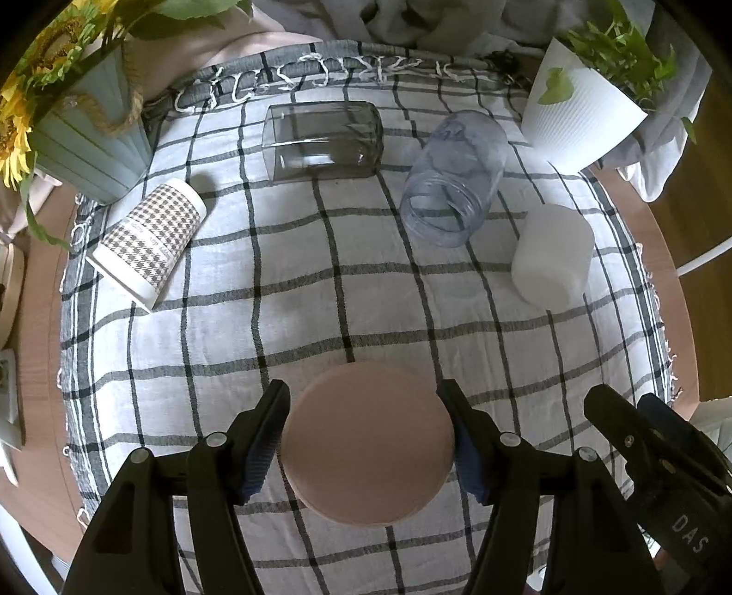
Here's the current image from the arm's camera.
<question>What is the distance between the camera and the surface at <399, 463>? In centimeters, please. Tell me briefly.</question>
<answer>I'd say 7.9 cm.</answer>
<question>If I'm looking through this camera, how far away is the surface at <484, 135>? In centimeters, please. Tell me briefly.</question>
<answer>18.2 cm or so.</answer>
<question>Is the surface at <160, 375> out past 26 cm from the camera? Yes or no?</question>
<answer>no</answer>
